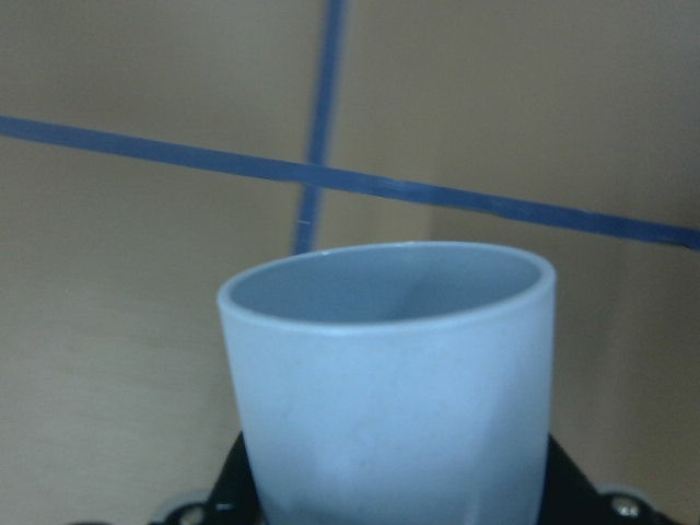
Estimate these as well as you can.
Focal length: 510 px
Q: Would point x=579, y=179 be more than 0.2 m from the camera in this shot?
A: yes
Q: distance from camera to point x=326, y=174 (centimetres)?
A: approx. 25 cm
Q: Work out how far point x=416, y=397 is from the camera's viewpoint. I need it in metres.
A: approx. 0.11 m
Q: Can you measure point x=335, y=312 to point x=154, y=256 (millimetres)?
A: approx. 117 mm
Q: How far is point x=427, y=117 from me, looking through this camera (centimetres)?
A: approx. 26 cm
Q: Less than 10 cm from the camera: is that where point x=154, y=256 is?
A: no
